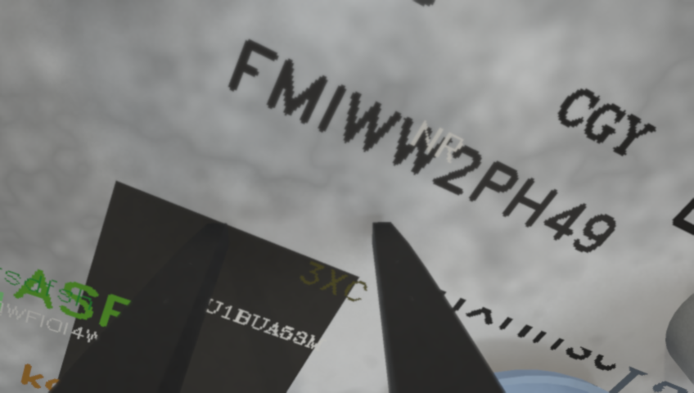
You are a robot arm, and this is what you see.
how far away is the spot at <676, 186> from the camera in this shot
Use m. No need to be exact. The spot at <676, 186> sits about 0.12 meters away.
Of the spot at <502, 297> and the spot at <268, 140>, which is a longer way from the camera? The more distant is the spot at <502, 297>.
What distance is the spot at <254, 93> from the camera at? Use m. No need to be exact. About 0.11 meters.
